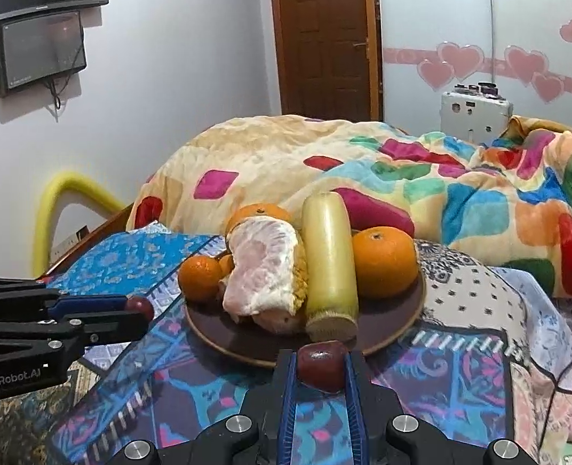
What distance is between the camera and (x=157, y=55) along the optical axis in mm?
1549

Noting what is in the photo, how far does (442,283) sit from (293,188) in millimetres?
391

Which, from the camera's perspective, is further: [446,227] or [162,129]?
[162,129]

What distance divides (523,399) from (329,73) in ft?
8.993

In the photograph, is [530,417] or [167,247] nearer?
[530,417]

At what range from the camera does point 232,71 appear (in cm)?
223.2

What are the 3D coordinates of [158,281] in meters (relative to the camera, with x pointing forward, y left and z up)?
(0.331, 0.137, -0.048)

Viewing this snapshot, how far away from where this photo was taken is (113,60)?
1289mm

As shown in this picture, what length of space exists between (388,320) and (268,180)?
459 mm

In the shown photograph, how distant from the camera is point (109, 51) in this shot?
49.17 inches

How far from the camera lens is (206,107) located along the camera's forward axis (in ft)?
6.630

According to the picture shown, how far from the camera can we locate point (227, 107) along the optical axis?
2242 millimetres

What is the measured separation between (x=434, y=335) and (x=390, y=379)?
0.167 feet

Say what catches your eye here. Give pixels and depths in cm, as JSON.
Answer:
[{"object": "colourful quilt", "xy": [486, 195], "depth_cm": 50.8}]

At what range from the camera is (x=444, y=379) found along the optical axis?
17.6 centimetres

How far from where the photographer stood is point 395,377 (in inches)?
7.32

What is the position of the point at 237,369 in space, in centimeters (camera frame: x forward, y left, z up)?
(20.8, 3.4, -9.1)

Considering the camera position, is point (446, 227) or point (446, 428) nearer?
point (446, 428)
